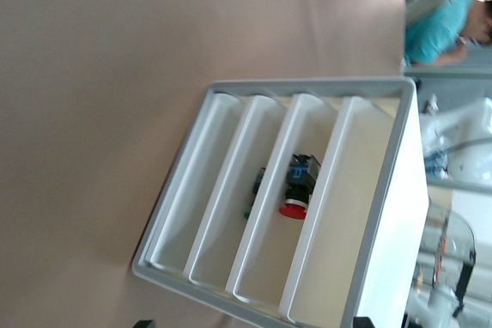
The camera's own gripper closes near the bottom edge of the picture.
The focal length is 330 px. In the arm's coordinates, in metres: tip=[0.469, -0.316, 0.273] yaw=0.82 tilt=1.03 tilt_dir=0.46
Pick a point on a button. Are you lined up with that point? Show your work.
Button: pixel (294, 191)
Where the gripper would land if it went straight down: (9, 208)
Gap right in the image: about 0.236 m
Gap up in the image: about -0.030 m (as if seen from straight overhead; perspective puts the point's pixel above the landing spot)
Image right, in the arm's axes = (cos(yaw), sin(yaw)) = (cos(0.82), sin(0.82)) = (0.682, 0.731)
Image up, in the arm's axes = (-sin(yaw), cos(yaw)) = (-0.731, 0.682)
Move = gap right * image right + gap up * image up = 0.236 * (0.682, 0.731) + (-0.030) * (-0.731, 0.682) = (0.183, 0.152) m
Goal = tip + move = (0.469, -0.316) + (0.183, 0.152) = (0.652, -0.164) m
Length of the move = sqrt(0.183^2 + 0.152^2) = 0.238 m
Lined up (within 0.02 m)? 0.238 >= 0.02, so no
